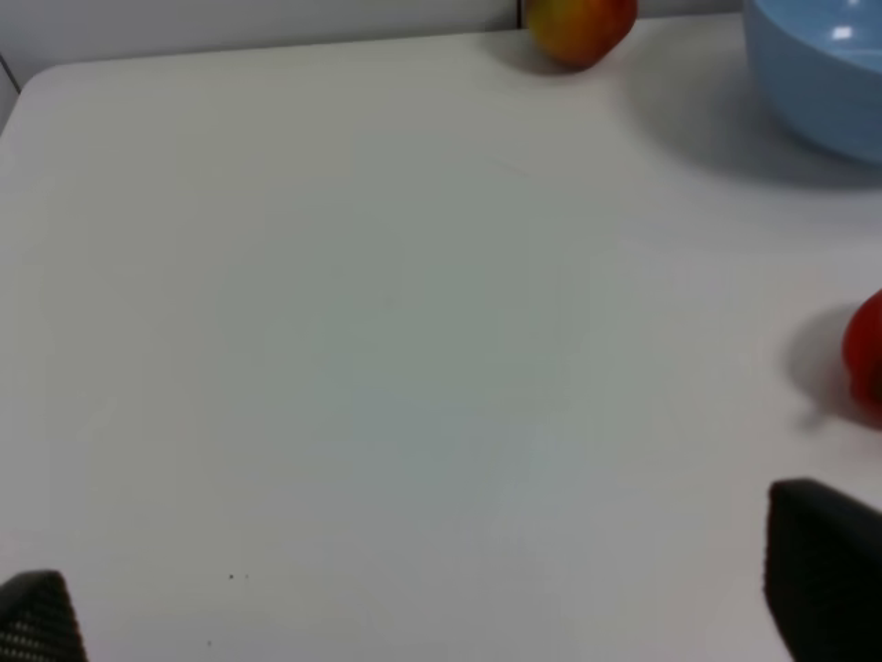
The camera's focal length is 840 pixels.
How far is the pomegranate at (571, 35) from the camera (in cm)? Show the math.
Real size ≈ 6.3 cm
Endpoints: (531, 35), (626, 35)
Apparent size = 626 - 531 = 95 px
Distance = focal length × real size / apparent size = 840 × 6.3 / 95 = 55.7 cm
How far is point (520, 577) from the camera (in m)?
0.350
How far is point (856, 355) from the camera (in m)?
0.375
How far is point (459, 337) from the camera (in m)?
0.436
